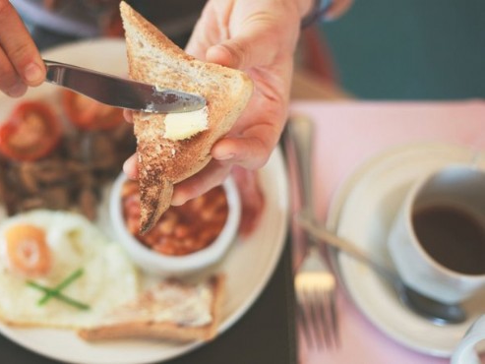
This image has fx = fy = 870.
Looking at this photo, is the slice of toast @ (166, 314) or the butter knife @ (122, 90) farther from where the picture was taken? Return JSON. -> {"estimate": "slice of toast"}
the depth at the silver fork @ (313, 264)? [cm] Return JSON. -> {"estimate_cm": 65.3}
Pick the nearer of pixel (88, 133) and the pat of butter @ (185, 124). Return JSON. -> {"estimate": "pat of butter @ (185, 124)"}
What's the as-the-crow-flies distance from pixel (57, 228) to the slice of toast @ (166, 314)? [cm] Return JSON. -> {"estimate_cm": 11.4}
How distant is pixel (11, 152) from the butter knife @ (122, 90)? [cm] Return JSON. -> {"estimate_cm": 17.9}
